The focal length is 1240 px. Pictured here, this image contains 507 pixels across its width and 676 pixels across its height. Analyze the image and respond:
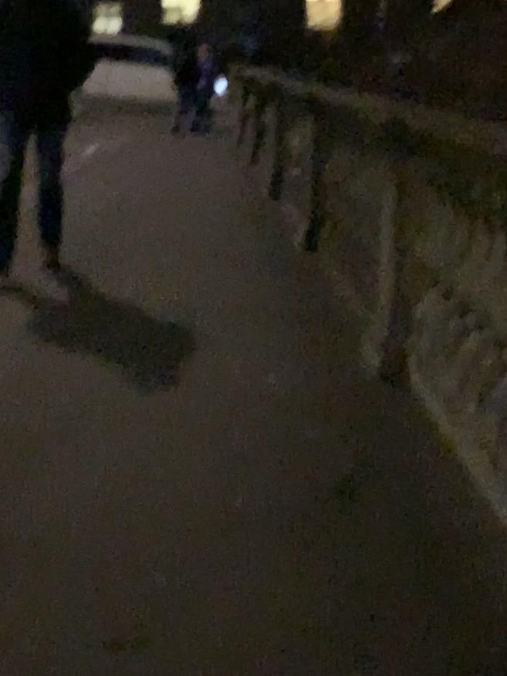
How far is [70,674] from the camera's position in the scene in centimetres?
275

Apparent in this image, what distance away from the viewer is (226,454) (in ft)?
13.6

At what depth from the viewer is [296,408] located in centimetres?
465

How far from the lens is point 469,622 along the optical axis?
117 inches

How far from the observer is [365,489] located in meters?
3.79

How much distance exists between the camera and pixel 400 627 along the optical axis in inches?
115

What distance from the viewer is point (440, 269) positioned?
4.26 meters

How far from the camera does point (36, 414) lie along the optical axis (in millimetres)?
4609
